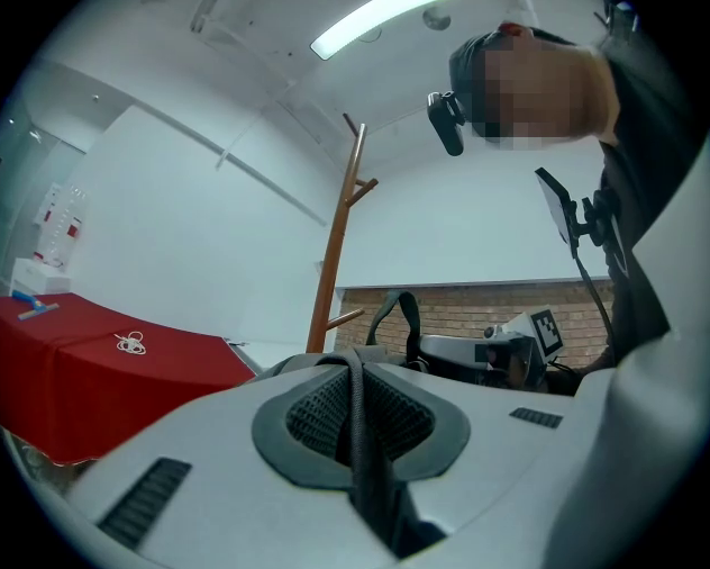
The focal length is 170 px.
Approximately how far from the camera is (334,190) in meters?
1.997

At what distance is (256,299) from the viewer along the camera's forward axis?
51.00 inches

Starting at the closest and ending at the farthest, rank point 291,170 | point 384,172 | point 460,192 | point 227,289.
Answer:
point 227,289 → point 460,192 → point 291,170 → point 384,172

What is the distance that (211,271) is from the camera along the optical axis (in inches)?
40.09

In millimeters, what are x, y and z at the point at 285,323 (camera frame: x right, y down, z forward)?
(-641, 362, 1501)

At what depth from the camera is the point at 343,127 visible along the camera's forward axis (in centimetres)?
160.2

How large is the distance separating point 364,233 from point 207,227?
1.438 m

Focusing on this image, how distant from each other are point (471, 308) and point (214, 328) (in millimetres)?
1898

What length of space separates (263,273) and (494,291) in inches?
72.17

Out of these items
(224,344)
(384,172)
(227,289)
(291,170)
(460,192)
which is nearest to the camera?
(224,344)

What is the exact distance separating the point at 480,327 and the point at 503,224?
0.784 meters

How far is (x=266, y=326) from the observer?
1352 millimetres

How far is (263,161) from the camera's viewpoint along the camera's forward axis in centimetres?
124.7

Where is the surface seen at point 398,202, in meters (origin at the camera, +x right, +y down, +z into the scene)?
(0.445, -0.839, 1.620)

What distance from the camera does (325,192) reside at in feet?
6.172

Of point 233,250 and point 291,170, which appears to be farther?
point 291,170

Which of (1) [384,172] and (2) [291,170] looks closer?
(2) [291,170]

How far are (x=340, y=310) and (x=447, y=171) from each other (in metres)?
1.832

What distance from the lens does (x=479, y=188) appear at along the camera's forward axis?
1.139 m

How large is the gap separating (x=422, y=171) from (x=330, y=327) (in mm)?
1924

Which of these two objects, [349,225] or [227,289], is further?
[349,225]

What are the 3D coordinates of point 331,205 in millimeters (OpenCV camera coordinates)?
(-285, -979, 1973)

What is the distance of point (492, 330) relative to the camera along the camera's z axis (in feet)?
0.666
